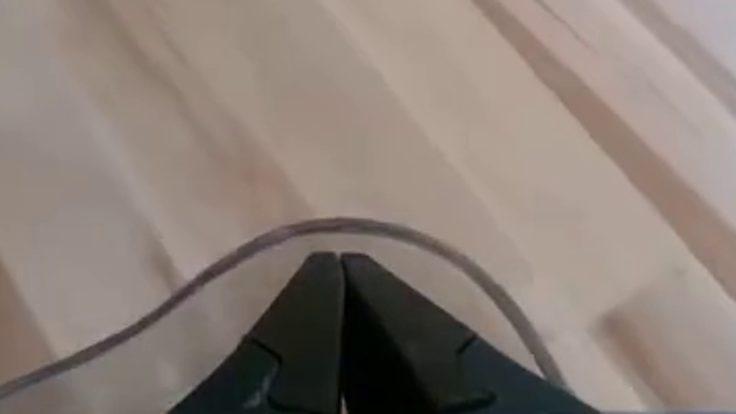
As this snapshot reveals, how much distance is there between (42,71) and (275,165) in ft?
0.28

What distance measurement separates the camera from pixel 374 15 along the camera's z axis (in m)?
0.23

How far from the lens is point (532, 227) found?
0.22 m

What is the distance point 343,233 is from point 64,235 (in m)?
0.09

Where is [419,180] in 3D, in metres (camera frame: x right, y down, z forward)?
(0.016, -0.009, 0.218)

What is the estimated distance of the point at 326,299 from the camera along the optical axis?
0.282 ft

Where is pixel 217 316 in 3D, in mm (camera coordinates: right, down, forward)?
(-45, 33, 199)

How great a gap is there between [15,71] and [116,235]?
69mm

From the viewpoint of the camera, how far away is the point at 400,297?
0.09 m

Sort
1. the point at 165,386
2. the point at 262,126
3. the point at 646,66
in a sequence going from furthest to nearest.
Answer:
1. the point at 646,66
2. the point at 262,126
3. the point at 165,386

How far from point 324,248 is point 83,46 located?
0.11m

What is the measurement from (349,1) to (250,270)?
101 mm

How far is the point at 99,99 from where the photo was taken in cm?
21.2

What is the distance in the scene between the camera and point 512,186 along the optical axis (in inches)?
8.73

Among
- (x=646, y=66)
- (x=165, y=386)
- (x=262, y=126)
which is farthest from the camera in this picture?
(x=646, y=66)

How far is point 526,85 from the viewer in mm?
232

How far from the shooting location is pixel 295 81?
0.729 ft

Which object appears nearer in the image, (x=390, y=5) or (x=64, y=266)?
(x=64, y=266)

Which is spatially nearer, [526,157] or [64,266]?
[64,266]

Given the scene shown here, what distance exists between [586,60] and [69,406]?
20.0 centimetres

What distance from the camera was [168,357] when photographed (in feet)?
0.64

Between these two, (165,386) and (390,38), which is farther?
(390,38)

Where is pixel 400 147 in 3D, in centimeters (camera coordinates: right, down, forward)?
(1.0, -2.0, 22.1)
